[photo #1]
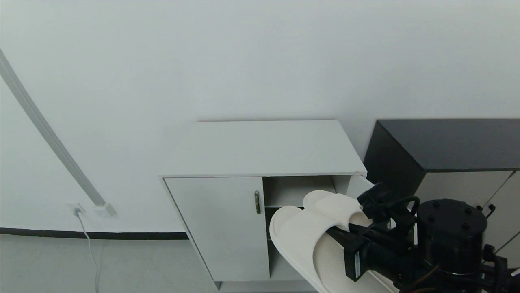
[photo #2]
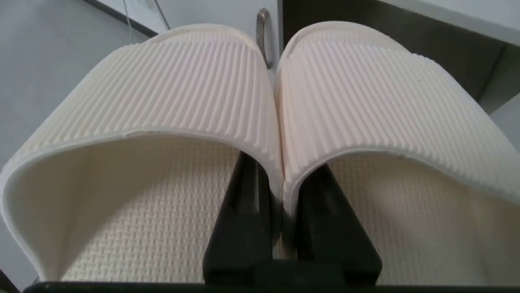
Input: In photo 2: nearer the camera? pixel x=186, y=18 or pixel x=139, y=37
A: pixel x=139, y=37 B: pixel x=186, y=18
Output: B
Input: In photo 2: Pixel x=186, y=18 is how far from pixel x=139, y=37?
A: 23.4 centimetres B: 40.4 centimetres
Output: B
